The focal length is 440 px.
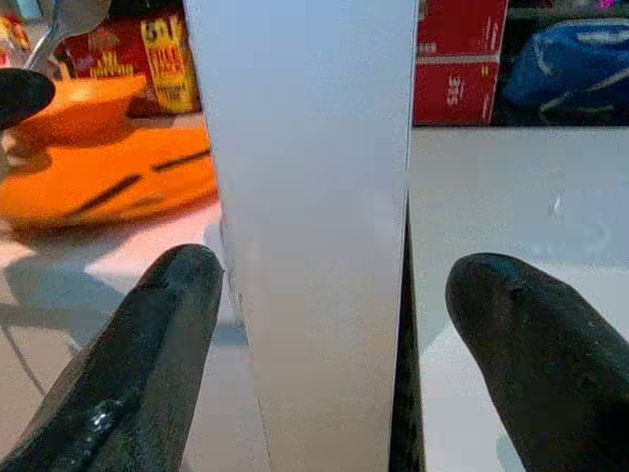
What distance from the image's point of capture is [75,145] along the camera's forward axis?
0.434 meters

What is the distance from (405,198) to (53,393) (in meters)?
0.172

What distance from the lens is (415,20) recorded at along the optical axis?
0.553ft

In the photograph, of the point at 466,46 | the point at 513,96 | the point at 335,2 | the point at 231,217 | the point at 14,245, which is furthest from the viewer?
the point at 513,96

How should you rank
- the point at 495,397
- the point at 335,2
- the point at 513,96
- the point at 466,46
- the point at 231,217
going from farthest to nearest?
the point at 513,96 > the point at 466,46 > the point at 231,217 > the point at 335,2 > the point at 495,397

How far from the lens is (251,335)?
0.918 ft

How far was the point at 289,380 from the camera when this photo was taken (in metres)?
0.296

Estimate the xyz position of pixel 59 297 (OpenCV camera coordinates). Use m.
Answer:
(-0.174, 0.042, 0.296)

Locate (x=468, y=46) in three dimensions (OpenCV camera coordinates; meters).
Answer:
(0.226, -0.280, 0.653)

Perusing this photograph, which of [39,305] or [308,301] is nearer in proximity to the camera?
[308,301]

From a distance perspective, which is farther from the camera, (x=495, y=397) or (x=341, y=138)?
(x=341, y=138)

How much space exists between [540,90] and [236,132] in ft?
2.284

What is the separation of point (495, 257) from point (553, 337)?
0.088 ft

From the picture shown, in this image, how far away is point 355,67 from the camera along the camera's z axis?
179 mm

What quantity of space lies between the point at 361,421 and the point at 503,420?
0.774 feet

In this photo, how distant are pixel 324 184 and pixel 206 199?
142 mm

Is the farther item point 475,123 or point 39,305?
point 475,123

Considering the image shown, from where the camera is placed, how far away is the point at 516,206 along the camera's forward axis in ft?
1.450

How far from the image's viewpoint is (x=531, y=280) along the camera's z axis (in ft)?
0.268

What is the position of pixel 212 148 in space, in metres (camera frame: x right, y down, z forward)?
(-0.050, -0.042, 0.214)

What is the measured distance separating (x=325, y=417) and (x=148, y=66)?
47.2 centimetres

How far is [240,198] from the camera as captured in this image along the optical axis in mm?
225

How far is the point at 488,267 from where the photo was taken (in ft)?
0.300
